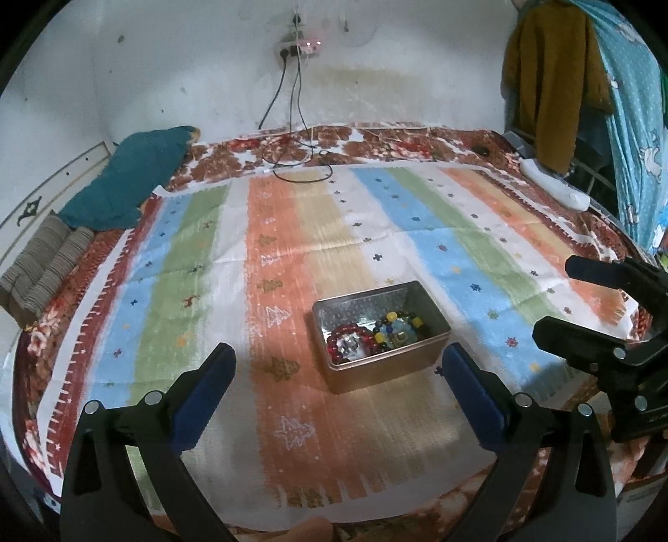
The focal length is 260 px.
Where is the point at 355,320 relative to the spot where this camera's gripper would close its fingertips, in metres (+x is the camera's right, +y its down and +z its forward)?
(0.023, 0.025, 0.206)

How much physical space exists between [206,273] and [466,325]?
1.431ft

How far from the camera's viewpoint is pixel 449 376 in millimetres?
99

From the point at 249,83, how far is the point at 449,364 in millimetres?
1158

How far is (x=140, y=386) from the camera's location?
244 mm

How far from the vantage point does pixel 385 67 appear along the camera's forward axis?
844mm

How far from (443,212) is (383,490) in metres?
0.592

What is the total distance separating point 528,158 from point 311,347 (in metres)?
1.360

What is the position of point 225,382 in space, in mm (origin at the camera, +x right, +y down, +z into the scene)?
(-49, 47, 97)

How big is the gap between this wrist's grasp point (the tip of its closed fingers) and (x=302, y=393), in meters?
0.173

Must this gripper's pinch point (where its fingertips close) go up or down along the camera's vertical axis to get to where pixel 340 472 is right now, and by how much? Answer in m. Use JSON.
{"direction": "down", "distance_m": 0.160}

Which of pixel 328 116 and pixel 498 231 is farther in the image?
pixel 328 116

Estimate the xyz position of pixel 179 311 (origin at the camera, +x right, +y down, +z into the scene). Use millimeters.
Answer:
(-253, 58, 351)

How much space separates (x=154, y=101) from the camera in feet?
2.317

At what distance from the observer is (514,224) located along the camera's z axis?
579 millimetres

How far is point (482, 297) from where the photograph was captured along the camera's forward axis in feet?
1.246

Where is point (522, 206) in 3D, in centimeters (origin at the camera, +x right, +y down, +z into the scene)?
(61.0, -22.8, 67.0)

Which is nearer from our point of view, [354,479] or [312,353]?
[354,479]

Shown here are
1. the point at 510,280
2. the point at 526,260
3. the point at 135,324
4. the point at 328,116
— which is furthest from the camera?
the point at 328,116

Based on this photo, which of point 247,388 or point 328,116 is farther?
point 328,116

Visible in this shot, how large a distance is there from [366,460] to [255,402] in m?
0.136

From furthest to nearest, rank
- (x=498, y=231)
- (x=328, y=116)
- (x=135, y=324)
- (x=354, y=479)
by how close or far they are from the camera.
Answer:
(x=328, y=116), (x=498, y=231), (x=135, y=324), (x=354, y=479)

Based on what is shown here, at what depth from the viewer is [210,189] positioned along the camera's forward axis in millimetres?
684

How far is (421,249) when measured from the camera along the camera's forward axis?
0.471m

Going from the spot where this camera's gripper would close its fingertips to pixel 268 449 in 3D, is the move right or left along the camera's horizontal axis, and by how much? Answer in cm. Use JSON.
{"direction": "left", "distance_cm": 7.1}

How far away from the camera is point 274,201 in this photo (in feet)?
1.999

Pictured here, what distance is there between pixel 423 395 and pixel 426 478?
0.101m
